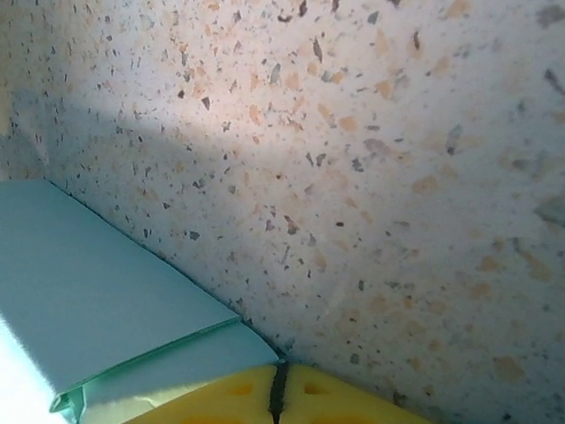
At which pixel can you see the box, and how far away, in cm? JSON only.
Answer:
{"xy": [72, 287], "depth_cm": 9.8}

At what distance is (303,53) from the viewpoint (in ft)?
0.247

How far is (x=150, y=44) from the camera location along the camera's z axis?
10.2 cm

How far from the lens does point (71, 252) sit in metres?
0.112

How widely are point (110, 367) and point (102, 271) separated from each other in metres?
0.033

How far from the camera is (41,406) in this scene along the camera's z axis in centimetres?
7.8

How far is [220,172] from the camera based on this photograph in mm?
95

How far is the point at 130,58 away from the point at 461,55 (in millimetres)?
79

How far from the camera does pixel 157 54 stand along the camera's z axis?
101 mm

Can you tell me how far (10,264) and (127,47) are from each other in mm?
59

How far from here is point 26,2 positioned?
0.139 metres

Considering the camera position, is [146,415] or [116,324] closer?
[146,415]

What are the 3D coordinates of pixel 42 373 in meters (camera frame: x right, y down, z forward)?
(-0.041, 0.028, 0.075)

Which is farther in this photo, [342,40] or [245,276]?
[245,276]

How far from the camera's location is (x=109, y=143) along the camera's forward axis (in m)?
0.123

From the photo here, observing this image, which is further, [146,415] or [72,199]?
[72,199]

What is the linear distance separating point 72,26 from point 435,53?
10.5 cm

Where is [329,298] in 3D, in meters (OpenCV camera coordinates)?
(0.009, 0.016, 0.082)
